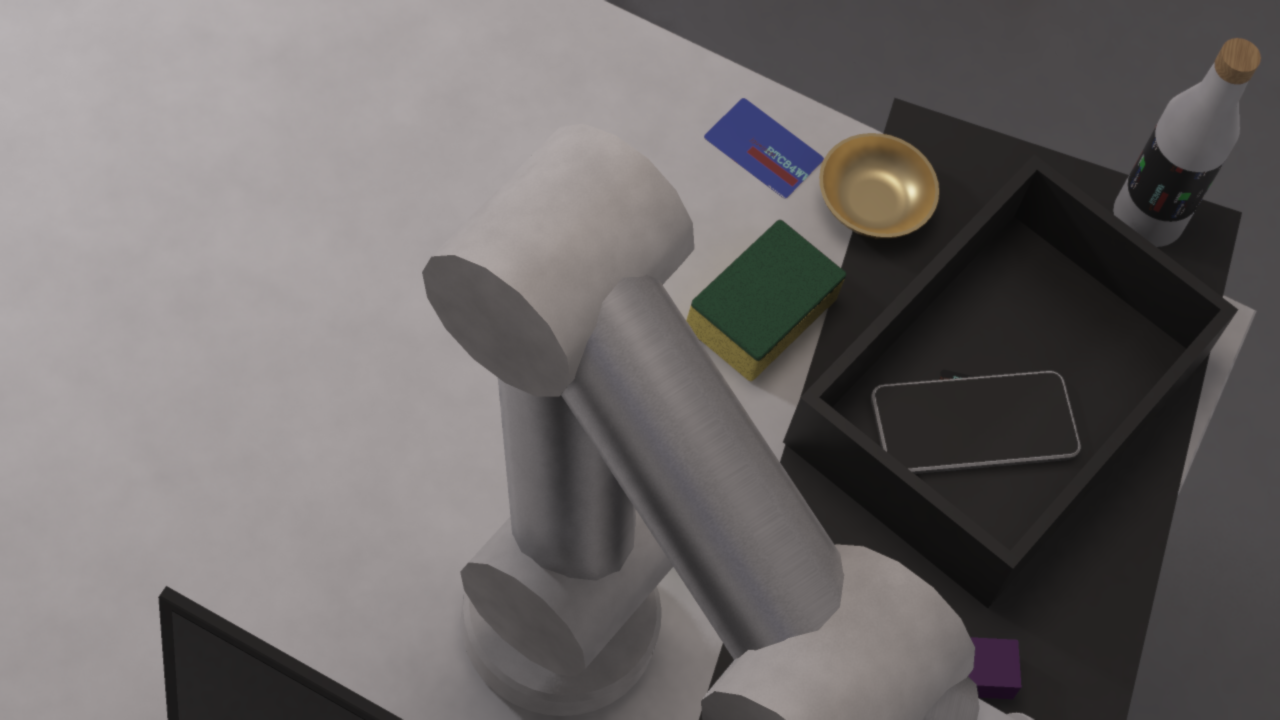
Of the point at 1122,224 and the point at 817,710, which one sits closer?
the point at 817,710

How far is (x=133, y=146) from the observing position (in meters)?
2.092

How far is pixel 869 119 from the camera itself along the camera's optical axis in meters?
3.226

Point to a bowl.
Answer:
(878, 185)

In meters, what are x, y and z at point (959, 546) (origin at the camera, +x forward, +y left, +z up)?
(1.965, -0.235, -0.137)

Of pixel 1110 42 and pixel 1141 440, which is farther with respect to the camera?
pixel 1110 42

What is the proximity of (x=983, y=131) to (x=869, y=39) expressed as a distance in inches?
43.24

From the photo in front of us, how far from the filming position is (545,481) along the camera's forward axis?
168.6cm

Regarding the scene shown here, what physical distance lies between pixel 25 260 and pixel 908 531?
700mm

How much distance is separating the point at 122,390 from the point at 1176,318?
819mm

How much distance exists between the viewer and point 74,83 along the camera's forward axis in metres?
2.112

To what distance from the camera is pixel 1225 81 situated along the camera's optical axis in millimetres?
1992

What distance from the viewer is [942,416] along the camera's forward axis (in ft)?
6.751

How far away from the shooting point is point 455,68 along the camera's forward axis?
7.104 feet

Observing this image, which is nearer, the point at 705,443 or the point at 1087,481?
the point at 705,443

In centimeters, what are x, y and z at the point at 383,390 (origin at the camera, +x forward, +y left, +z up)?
(202.0, 19.4, -2.3)

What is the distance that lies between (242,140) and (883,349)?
0.530 metres

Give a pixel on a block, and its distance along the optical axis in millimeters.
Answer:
(996, 668), 1950 millimeters

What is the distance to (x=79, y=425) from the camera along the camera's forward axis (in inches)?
77.73
